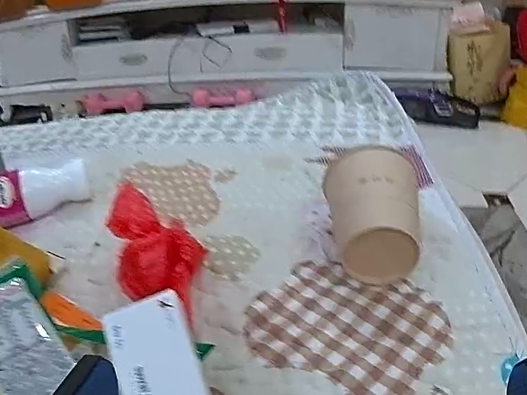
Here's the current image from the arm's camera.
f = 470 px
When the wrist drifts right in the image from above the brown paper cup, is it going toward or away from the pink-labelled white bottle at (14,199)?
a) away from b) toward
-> a) away from
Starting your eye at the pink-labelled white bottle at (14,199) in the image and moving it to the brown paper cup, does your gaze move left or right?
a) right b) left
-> a) right
